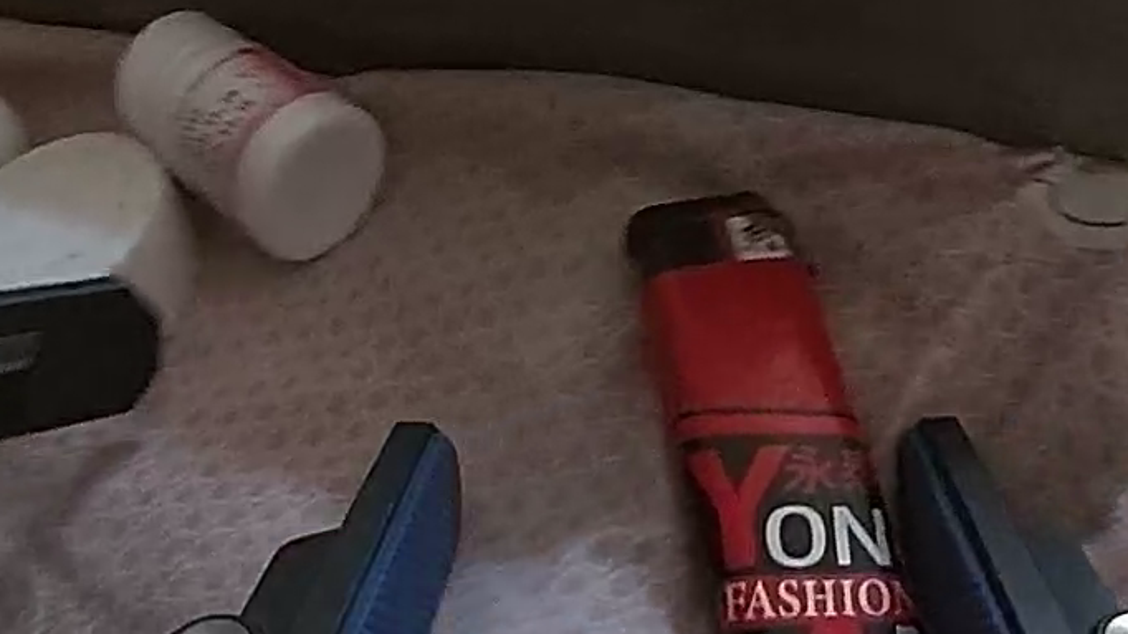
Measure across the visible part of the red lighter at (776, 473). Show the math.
Actual size ≈ 2.0 cm
Edge pixels: (699, 493), (866, 452)
Size in the image = √((866 − 699)² + (493 − 452)²) = 172 px
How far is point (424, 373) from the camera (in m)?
0.137
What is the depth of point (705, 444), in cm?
11.3
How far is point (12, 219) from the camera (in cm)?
14.4
